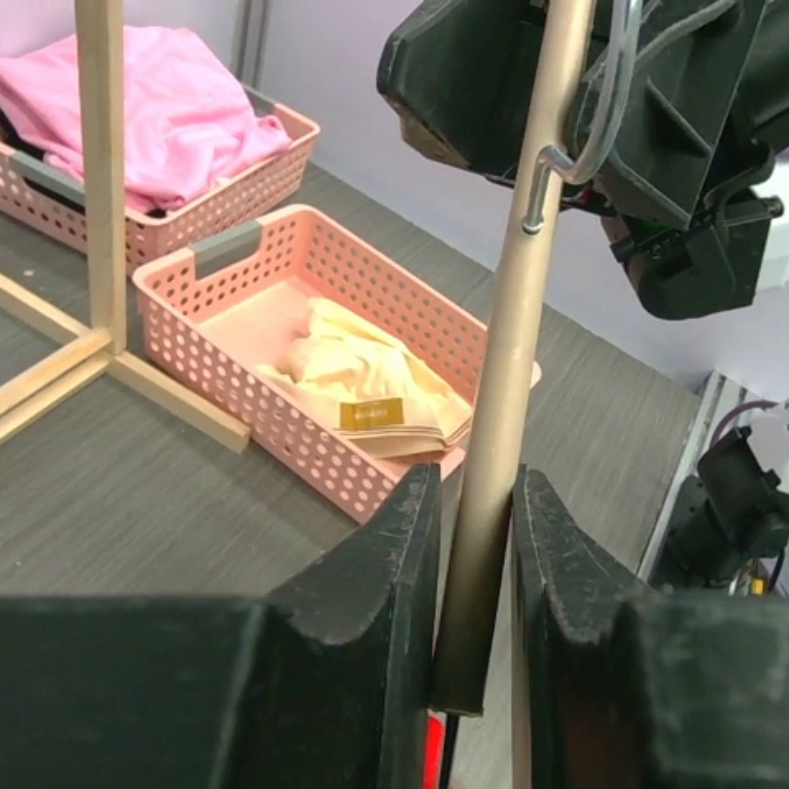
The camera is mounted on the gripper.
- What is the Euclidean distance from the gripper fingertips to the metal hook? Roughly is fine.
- about 68 mm
